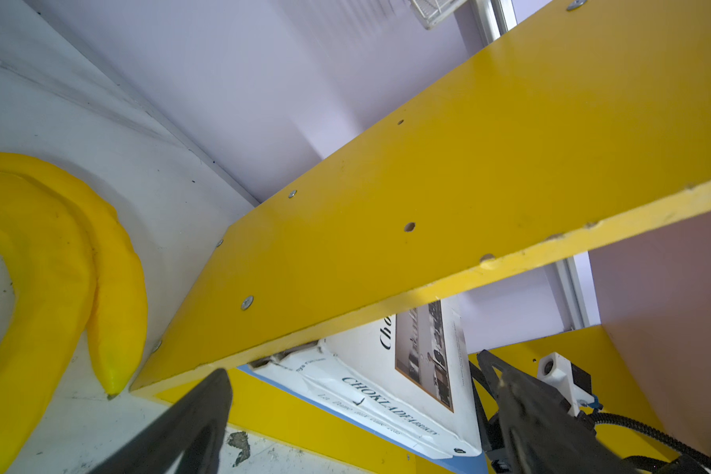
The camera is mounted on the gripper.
The yellow banana at pixel <52, 287>, left of the hand or right of it? -> left
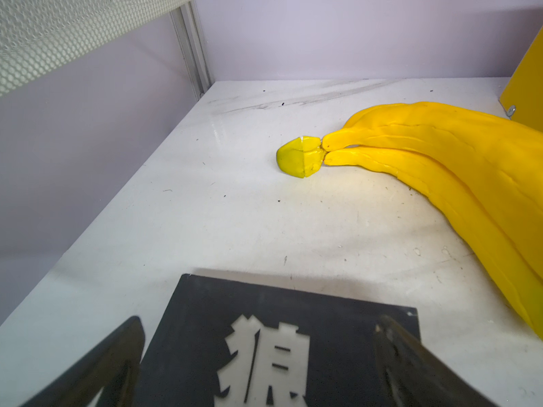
The yellow banana at pixel <526, 174>, left of the hand or right of it? -> right
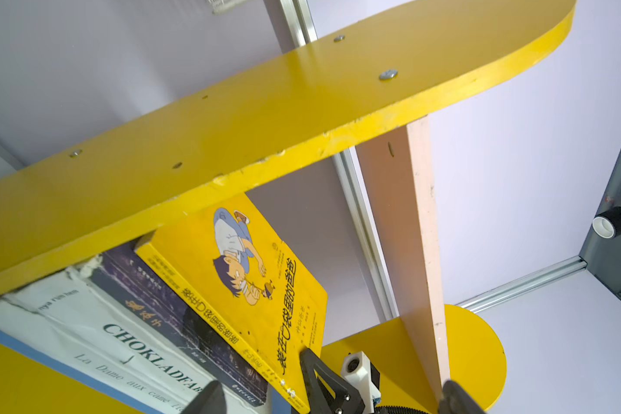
The yellow book, left of the hand or right of it? -> left
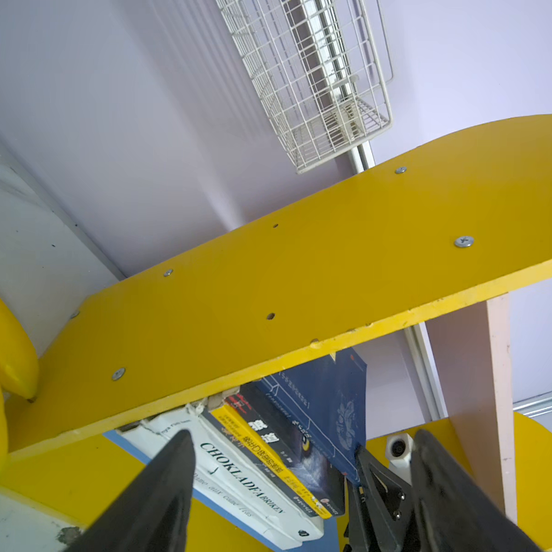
The white book at pixel <224, 468>, left of the hand or right of it? -> left
